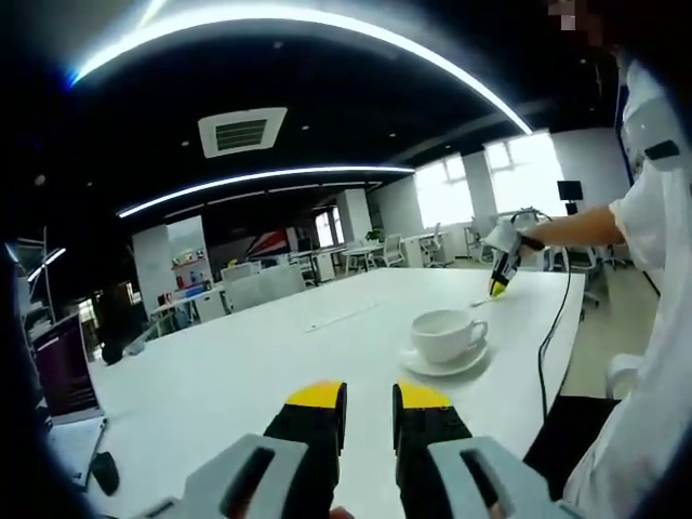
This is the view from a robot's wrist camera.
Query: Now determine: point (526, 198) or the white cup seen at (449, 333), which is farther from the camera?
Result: point (526, 198)
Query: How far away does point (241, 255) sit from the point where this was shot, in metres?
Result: 4.674
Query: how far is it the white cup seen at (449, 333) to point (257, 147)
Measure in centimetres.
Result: 311.5
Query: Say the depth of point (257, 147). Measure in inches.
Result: 93.2
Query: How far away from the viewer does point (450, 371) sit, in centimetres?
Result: 28.8
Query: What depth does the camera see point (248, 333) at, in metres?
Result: 0.675
